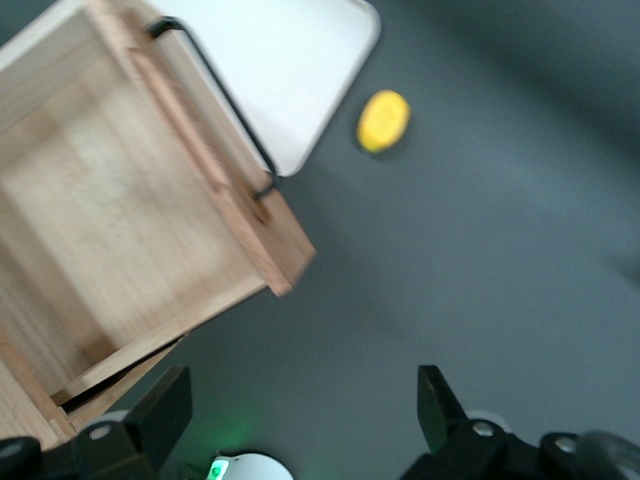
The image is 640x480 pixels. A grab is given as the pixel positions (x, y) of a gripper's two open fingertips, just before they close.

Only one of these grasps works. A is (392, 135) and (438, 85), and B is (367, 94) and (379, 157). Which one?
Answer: B

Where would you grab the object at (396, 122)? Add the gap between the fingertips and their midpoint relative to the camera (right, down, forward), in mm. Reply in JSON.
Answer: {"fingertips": [[359, 113], [406, 132]], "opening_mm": 72, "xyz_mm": [83, -168, 548]}

